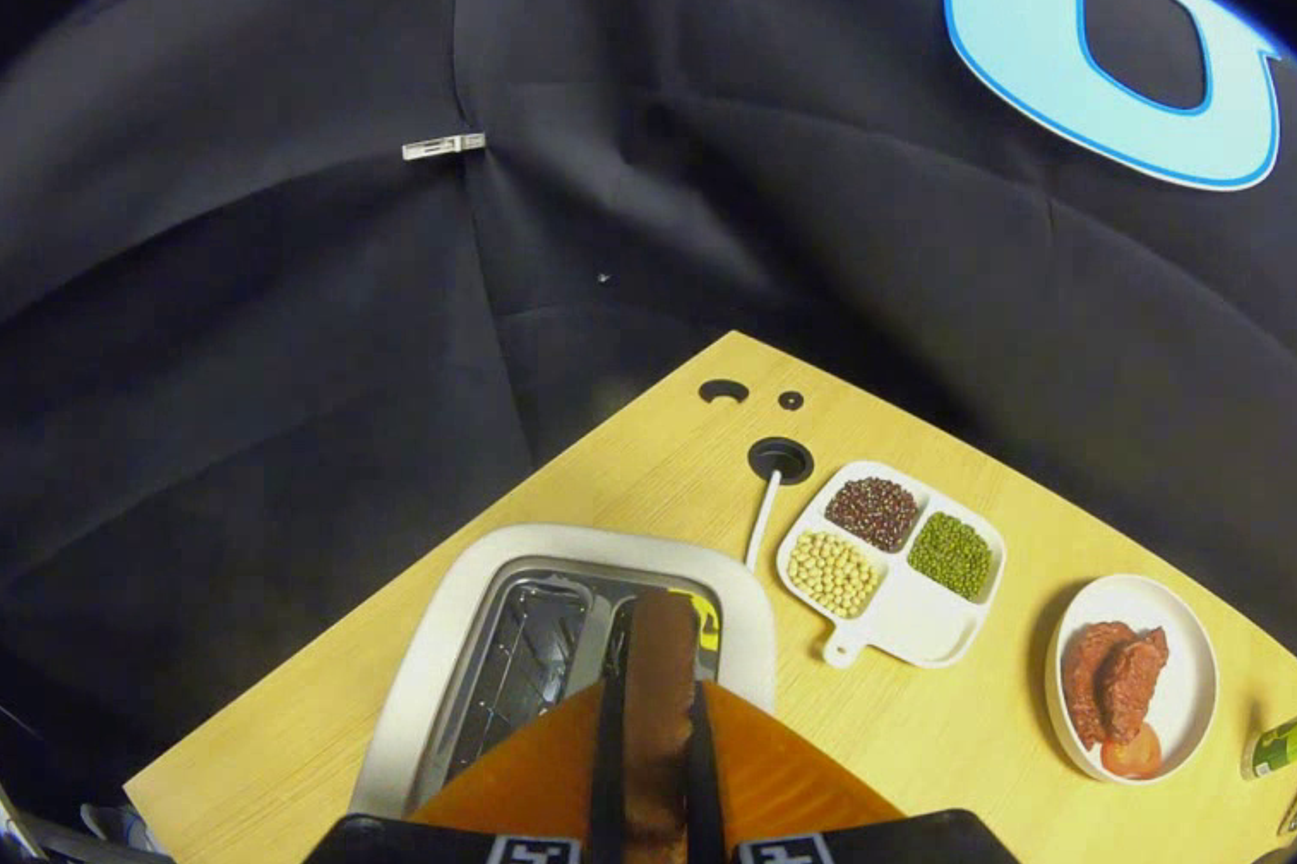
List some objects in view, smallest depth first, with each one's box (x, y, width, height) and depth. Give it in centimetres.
- brown meat piece: [1062, 622, 74, 127], 30.7 cm
- white divided plate: [774, 461, 232, 208], 34.1 cm

